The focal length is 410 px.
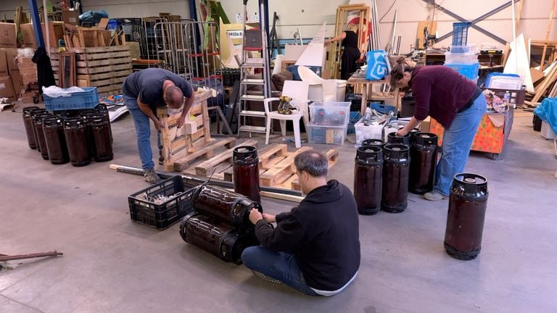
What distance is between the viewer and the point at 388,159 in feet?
11.8

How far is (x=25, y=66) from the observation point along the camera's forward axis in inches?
384

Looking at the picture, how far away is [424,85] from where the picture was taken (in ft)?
11.7

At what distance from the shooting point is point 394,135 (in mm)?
4004

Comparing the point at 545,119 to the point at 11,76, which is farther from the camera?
the point at 11,76

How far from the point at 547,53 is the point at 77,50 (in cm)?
981

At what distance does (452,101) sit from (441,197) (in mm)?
942

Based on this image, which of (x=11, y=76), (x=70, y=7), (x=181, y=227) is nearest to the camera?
(x=181, y=227)

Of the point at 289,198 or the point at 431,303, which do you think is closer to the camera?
the point at 431,303

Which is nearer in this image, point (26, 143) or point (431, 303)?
point (431, 303)

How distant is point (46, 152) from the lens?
5.49 meters

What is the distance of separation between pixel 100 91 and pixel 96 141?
4614 millimetres

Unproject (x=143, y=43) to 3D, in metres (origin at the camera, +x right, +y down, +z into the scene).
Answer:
(-3.99, -3.35, 12.10)

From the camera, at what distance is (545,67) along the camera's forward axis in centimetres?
820

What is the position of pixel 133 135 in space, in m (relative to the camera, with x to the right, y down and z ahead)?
(-2.39, -0.34, 6.73)

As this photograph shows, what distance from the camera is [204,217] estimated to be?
10.3ft

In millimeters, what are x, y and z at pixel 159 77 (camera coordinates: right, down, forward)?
(-1209, -810, 4184)

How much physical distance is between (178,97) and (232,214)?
5.12 feet

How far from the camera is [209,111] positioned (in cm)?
726

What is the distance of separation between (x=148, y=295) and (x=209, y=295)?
40cm

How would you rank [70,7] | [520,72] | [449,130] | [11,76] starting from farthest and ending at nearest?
[70,7] → [11,76] → [520,72] → [449,130]

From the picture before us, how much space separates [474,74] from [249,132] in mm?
3345

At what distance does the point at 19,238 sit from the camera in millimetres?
3439
